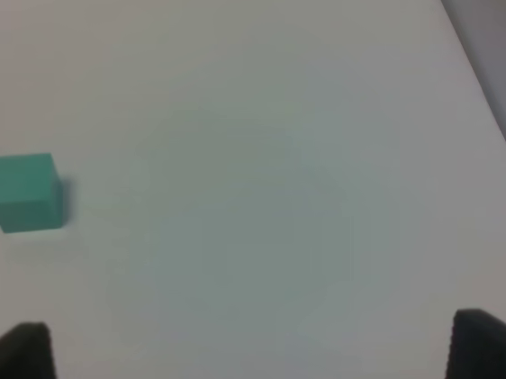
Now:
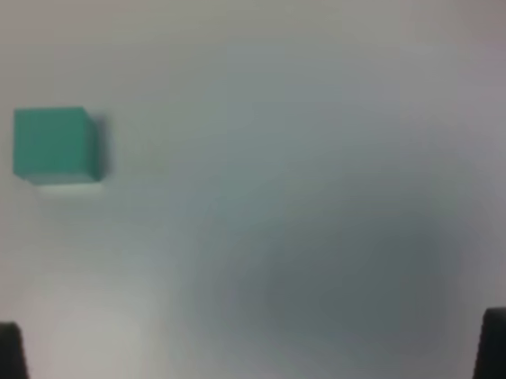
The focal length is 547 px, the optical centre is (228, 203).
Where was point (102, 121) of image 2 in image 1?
[67, 182]
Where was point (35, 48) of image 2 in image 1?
[12, 136]
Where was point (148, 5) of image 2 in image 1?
[108, 105]
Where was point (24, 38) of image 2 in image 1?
[3, 130]
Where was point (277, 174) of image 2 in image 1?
[223, 212]
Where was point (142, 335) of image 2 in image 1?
[102, 356]
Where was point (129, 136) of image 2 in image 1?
[91, 193]
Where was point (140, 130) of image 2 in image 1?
[101, 188]
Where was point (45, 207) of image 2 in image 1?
[11, 251]
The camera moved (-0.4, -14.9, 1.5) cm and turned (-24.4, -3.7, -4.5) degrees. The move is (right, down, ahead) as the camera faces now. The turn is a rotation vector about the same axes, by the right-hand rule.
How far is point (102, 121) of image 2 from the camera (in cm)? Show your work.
In image 1: (67, 182)
Lens distortion: small
With the camera's turn undone = (67, 182) rotated by (24.4, 3.7, 4.5) degrees = (100, -81)
Parallax in y = -81 - 121 = -202 px
Pixels from centre = -81 - 203 = -284 px
Depth = (focal length * move down - pixels from centre * move ahead) / parallax = (547 * (-14.9) - (-284) * 1.5) / (-202) = (-8150.3 - (-426)) / (-202) = -7724.3 / (-202) = 38.2 cm
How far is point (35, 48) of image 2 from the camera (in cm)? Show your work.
In image 1: (12, 136)
Lens distortion: small
With the camera's turn undone = (12, 136) rotated by (24.4, 3.7, 4.5) degrees = (37, -144)
Parallax in y = -144 - 48 = -192 px
Pixels from centre = -144 - 203 = -347 px
Depth = (focal length * move down - pixels from centre * move ahead) / parallax = (547 * (-14.9) - (-347) * 1.5) / (-192) = (-8150.3 - (-520.5)) / (-192) = -7629.8 / (-192) = 39.7 cm
